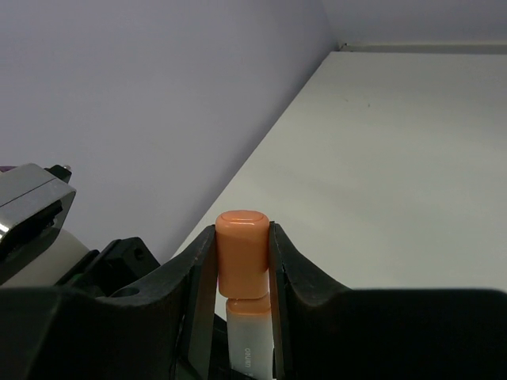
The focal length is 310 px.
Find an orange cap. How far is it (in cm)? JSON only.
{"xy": [242, 229], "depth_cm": 13.4}
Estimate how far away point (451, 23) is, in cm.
52.8
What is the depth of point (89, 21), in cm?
44.2
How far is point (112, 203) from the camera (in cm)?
55.3
